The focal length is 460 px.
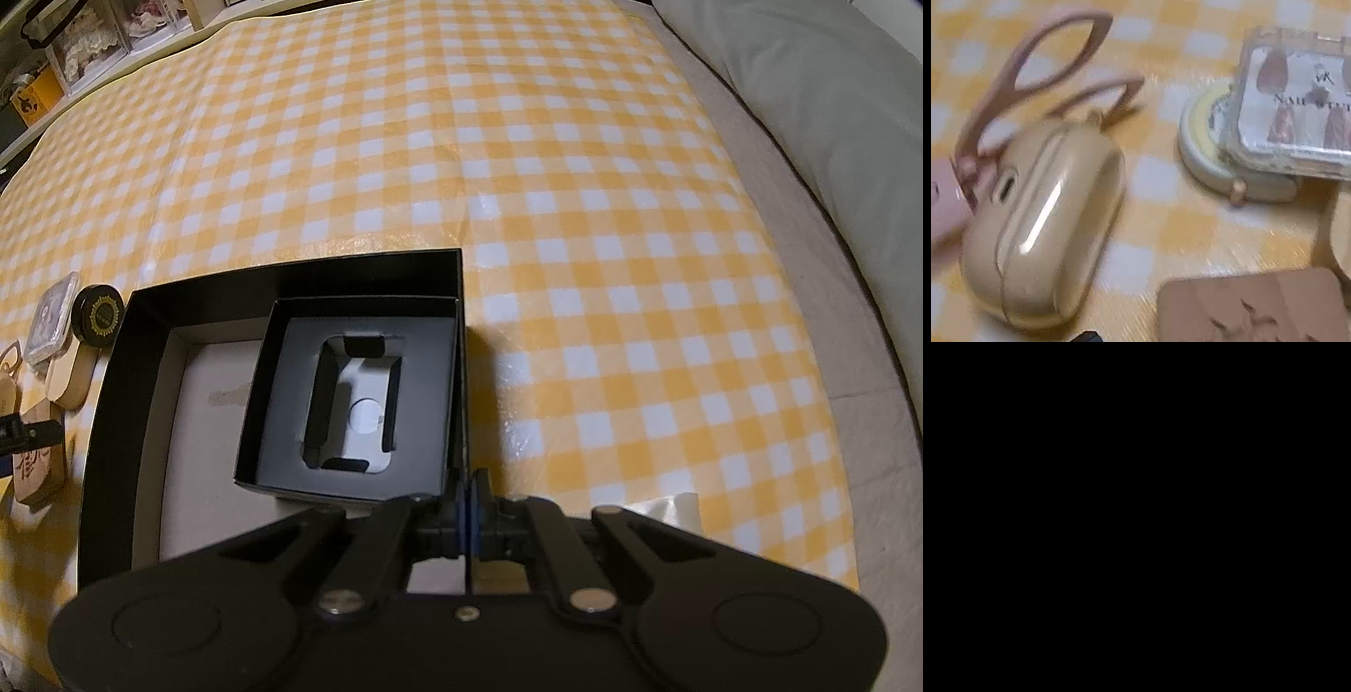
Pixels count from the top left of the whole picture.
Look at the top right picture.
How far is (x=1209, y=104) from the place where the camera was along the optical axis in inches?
7.36

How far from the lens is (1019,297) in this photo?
13.2 centimetres

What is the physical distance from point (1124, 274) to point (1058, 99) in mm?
88

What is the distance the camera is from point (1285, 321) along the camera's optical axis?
0.442 feet

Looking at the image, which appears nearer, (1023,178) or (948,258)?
(1023,178)

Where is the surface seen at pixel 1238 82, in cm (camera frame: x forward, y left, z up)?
(18.2, -3.9, 3.6)

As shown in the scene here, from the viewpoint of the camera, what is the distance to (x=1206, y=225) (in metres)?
0.175

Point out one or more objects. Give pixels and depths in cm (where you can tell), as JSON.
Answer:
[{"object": "pink eyelash curler", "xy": [991, 152], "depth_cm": 16.8}, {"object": "clear plastic nail case", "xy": [1323, 109]}, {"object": "round cream tin", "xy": [1212, 147], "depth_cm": 17.7}, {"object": "beige glossy earbud case", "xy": [1046, 226], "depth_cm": 14.0}]

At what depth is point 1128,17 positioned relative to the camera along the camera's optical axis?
23.0cm

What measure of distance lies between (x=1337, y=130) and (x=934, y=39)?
0.703ft

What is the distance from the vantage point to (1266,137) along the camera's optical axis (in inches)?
6.47

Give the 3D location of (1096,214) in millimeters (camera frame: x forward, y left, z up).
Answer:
(155, 15, -15)

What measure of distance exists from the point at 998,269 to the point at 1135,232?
5.9 cm

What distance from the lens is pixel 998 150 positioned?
0.555 feet

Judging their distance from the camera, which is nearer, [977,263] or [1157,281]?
[977,263]

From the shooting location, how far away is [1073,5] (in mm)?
237

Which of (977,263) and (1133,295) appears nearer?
(977,263)

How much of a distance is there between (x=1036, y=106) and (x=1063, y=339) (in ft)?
0.343
